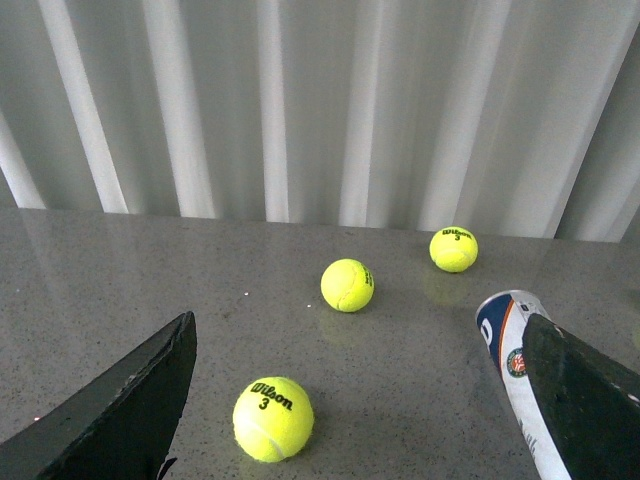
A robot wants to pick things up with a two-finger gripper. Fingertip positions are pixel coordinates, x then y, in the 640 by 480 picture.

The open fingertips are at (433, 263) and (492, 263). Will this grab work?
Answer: No

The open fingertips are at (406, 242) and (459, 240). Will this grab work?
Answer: No

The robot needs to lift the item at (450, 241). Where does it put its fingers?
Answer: [[429, 238], [476, 265]]

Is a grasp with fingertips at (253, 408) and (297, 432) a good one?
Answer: No

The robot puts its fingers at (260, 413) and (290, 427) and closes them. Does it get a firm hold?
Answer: No

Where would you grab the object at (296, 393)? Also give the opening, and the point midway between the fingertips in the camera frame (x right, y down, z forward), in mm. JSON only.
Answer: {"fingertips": [[221, 425], [326, 419]], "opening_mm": 89, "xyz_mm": [-39, 152, 341]}

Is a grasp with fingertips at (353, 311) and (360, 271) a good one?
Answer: Yes

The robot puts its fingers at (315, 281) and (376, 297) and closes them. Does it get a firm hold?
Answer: Yes

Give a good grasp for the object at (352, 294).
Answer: [[316, 292], [377, 282]]

